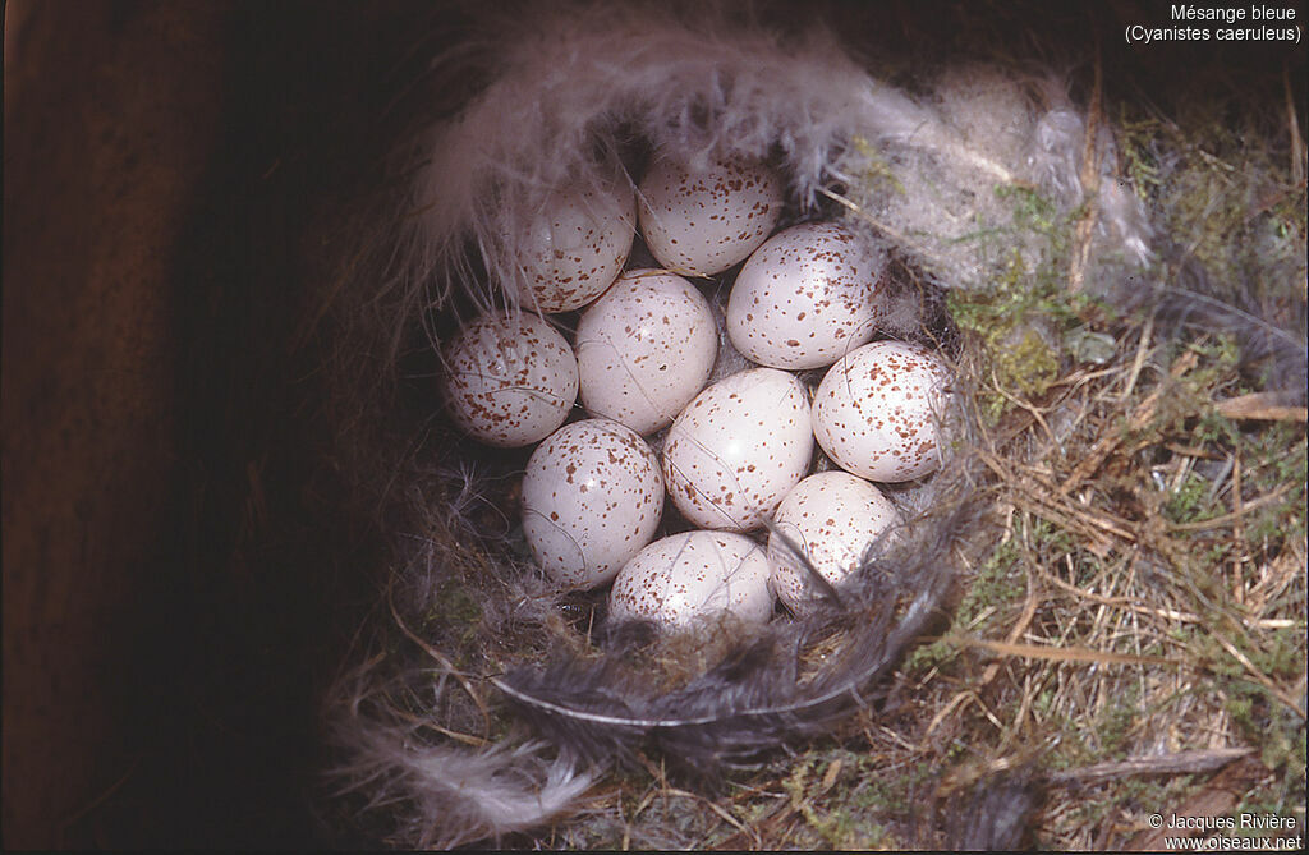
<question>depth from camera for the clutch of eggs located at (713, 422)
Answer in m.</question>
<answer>0.097 meters.</answer>
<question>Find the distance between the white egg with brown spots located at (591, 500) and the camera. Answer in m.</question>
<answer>About 0.095 meters.</answer>
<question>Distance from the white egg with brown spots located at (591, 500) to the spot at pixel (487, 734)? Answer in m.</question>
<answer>Roughly 0.021 meters.</answer>
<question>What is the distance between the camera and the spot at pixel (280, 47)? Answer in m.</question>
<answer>I'd estimate 0.085 meters.</answer>
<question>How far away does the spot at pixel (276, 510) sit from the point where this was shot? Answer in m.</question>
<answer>Roughly 0.086 meters.</answer>
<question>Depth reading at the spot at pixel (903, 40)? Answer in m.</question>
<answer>0.083 meters from the camera.</answer>
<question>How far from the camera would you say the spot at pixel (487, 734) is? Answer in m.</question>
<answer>I'd estimate 0.087 meters.</answer>
